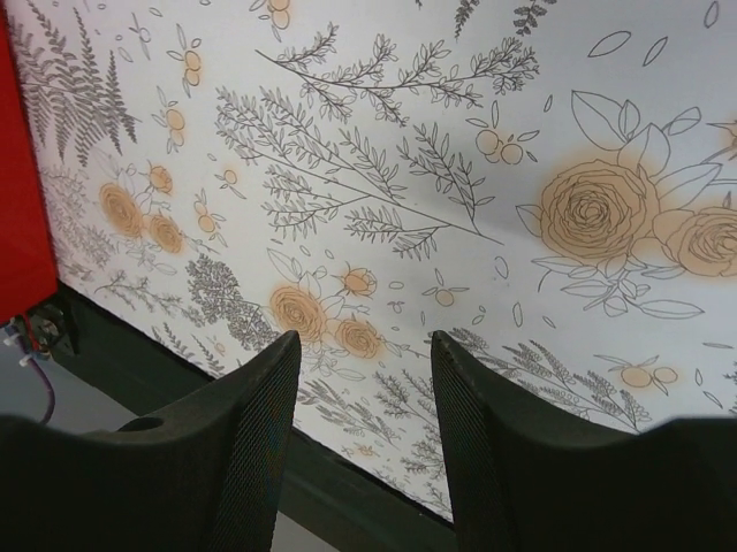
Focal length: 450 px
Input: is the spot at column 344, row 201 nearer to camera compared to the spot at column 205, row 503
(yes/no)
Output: No
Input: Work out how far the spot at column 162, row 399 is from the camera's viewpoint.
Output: 16.5 inches
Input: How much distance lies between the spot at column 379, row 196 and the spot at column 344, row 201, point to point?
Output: 0.8 inches
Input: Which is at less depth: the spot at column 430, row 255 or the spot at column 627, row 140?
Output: The spot at column 627, row 140
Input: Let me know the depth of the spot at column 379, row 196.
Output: 8.2 inches
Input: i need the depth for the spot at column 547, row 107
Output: 6.3 inches
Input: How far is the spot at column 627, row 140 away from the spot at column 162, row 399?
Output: 16.4 inches
